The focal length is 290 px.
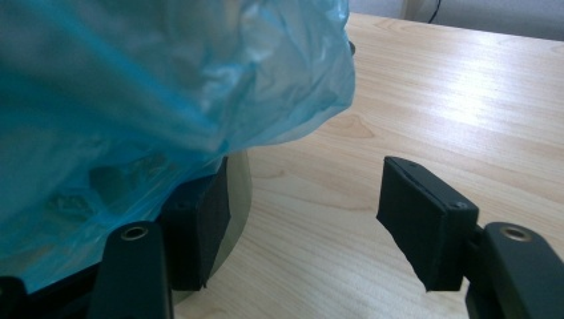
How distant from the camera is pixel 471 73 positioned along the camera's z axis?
26.0 centimetres

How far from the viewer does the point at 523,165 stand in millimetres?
194

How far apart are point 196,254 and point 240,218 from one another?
116 mm

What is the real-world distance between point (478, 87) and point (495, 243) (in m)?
0.239

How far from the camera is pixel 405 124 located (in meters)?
0.230

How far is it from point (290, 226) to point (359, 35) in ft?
0.791

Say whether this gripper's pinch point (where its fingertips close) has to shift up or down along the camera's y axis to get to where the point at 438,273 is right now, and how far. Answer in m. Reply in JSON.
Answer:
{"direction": "down", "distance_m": 0.022}

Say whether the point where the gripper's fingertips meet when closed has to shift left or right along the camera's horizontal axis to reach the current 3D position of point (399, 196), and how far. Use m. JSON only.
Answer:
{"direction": "right", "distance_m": 0.026}

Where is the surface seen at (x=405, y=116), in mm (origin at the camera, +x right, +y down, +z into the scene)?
(101, -35, 235)

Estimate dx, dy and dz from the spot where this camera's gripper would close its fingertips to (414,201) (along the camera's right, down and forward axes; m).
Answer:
(0.028, 0.005, -0.033)

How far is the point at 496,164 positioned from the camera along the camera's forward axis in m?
0.198

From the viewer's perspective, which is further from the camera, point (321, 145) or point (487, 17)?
point (487, 17)

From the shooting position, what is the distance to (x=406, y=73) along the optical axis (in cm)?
27.0

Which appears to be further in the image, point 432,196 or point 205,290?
point 205,290

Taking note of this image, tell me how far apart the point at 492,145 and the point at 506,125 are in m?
0.026

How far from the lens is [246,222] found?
0.631ft

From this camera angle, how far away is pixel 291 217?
0.191 m

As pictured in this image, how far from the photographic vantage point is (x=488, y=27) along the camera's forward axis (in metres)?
1.459

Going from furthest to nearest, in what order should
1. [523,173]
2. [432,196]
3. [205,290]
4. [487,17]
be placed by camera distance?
[487,17] → [523,173] → [205,290] → [432,196]

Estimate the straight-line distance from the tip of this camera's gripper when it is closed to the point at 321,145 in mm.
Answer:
117

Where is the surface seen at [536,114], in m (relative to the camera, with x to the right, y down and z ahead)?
(0.197, -0.034, 0.221)

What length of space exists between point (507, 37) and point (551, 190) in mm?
186

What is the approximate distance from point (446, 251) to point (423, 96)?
211mm

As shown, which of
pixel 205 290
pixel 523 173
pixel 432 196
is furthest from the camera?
pixel 523 173

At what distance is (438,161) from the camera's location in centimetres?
20.4

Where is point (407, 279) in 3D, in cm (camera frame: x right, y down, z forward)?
(7.0, 6.7, 15.9)

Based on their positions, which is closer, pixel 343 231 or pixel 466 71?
pixel 343 231
